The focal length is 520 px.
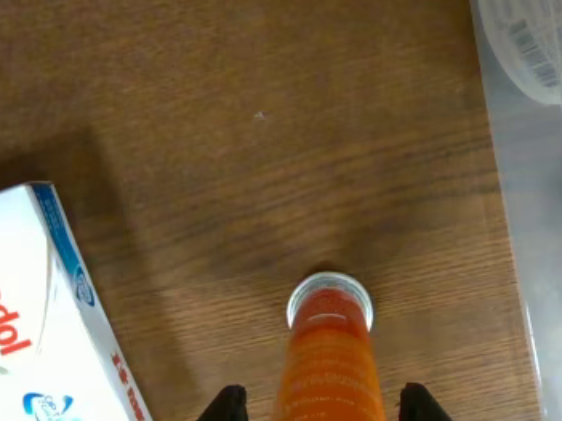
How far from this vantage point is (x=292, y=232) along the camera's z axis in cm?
21.4

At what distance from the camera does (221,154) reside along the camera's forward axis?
0.21 meters

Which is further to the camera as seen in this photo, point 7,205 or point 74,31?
point 74,31

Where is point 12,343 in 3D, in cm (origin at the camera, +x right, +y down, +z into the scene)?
(-9.5, 4.7, 19.1)

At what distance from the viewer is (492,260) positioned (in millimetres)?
212

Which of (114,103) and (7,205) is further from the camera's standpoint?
(114,103)

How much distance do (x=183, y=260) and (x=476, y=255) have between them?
0.12m

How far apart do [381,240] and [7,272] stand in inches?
5.50

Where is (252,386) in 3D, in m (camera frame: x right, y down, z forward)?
(-0.012, 0.075, 0.219)

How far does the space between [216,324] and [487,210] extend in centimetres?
12.2

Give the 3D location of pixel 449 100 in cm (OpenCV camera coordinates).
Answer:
(6.9, -4.5, 20.8)

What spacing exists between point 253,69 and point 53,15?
0.259ft

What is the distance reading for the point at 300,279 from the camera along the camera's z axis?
8.48 inches

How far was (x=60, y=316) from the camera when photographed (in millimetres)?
191

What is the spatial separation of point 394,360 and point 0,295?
0.15 m

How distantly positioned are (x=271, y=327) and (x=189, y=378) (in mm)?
41

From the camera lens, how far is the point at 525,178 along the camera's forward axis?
0.684ft

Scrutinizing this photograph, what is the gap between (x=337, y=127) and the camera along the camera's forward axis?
8.28 inches

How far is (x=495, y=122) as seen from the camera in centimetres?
20.7

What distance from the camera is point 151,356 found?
0.22m
